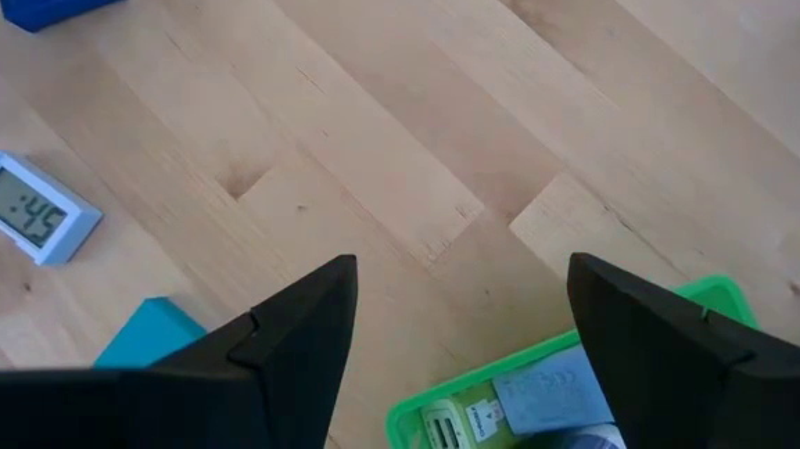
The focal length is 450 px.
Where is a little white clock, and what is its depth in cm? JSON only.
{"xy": [39, 209], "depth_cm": 23.5}
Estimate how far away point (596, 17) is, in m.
0.261
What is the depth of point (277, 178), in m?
0.249
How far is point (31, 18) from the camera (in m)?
0.255
